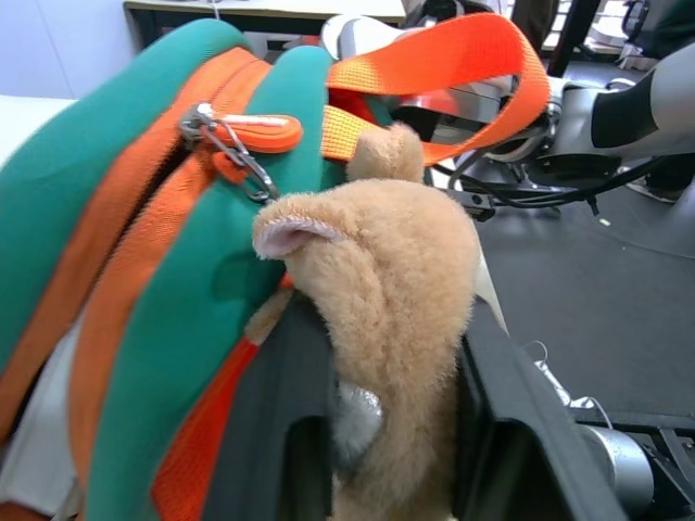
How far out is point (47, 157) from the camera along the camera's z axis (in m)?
0.092

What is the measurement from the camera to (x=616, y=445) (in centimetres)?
35.5

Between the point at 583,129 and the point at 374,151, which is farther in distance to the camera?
the point at 583,129

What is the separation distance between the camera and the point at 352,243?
2.82 inches

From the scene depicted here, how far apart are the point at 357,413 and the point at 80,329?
64mm

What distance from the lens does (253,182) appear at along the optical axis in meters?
0.100

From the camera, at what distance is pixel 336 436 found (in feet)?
0.215

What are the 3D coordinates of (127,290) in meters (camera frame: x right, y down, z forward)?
(-0.045, 0.006, 0.087)

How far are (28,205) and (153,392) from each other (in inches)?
1.90

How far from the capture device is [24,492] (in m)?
0.101

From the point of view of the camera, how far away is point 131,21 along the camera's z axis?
3.007 ft

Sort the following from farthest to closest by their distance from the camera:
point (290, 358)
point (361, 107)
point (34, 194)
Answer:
1. point (361, 107)
2. point (34, 194)
3. point (290, 358)

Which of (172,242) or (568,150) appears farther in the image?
(568,150)

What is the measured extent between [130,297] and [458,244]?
0.065 metres

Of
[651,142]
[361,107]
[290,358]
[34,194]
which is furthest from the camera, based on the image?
[651,142]

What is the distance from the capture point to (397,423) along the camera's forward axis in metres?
0.066

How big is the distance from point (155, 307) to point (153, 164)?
34 millimetres

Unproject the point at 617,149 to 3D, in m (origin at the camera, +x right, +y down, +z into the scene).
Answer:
(0.190, -0.080, 0.298)

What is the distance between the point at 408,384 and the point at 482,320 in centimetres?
1.8

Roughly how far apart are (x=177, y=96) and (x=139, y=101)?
0.011 metres

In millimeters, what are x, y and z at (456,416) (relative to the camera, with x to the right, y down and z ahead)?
(17, 24, 67)

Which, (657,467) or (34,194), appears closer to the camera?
(34,194)

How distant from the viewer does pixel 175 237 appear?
0.091 metres
